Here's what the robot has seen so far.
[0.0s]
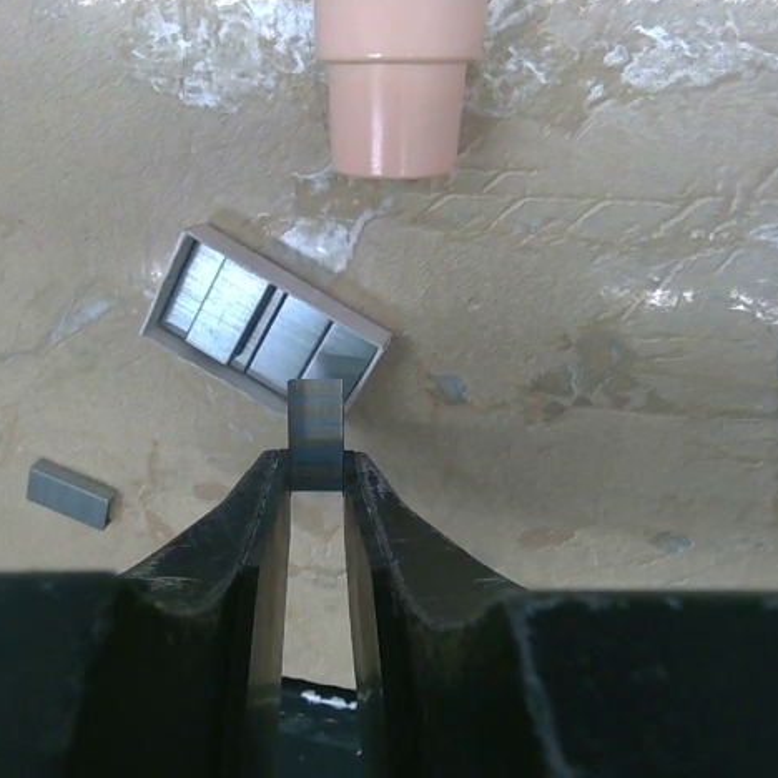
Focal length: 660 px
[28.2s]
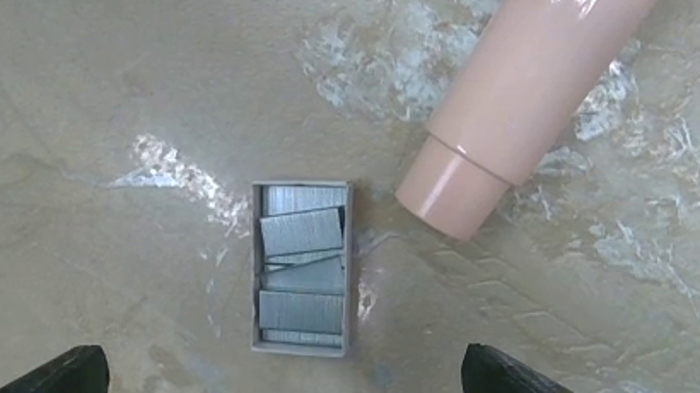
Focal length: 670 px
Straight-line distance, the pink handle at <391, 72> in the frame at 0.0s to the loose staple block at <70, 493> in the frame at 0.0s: 0.149 metres.
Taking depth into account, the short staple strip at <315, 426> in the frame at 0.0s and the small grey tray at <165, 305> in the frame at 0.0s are 0.050 metres apart.
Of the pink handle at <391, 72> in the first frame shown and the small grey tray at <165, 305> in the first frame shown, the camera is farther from the small grey tray.
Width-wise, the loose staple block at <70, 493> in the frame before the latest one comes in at 0.014 metres.
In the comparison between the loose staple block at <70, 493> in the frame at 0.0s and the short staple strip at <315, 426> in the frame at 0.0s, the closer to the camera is the short staple strip.
